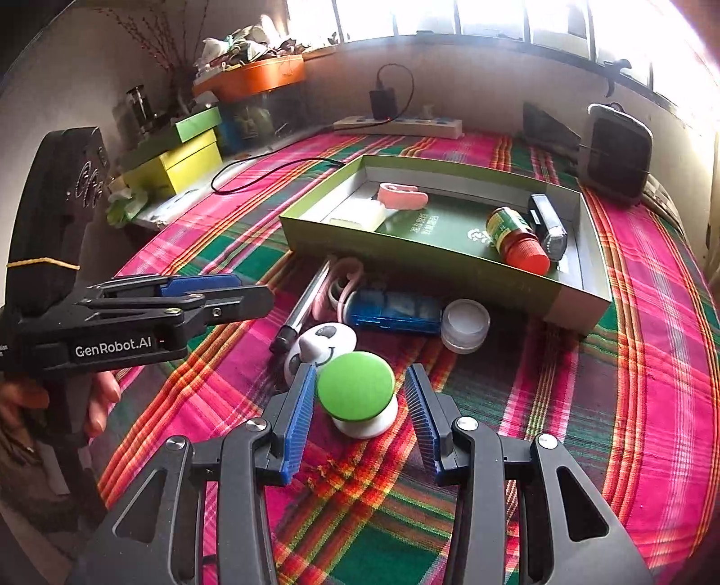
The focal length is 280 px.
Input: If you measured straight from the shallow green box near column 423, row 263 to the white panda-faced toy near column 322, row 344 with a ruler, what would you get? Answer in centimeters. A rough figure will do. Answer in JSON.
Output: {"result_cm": 8}
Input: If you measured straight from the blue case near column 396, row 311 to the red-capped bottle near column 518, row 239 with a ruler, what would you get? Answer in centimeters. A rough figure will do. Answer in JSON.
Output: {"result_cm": 10}
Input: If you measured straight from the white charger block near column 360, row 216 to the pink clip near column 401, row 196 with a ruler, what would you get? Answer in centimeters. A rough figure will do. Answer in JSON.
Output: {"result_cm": 4}
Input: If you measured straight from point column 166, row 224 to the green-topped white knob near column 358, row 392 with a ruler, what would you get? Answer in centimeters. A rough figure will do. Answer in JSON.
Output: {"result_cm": 43}
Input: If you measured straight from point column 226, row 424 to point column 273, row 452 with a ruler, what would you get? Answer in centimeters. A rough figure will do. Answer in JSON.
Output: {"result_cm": 9}
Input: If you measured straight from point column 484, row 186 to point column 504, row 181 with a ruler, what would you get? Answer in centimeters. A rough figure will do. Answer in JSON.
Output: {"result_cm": 2}
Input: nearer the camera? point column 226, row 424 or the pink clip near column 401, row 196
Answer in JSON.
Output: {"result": "point column 226, row 424"}
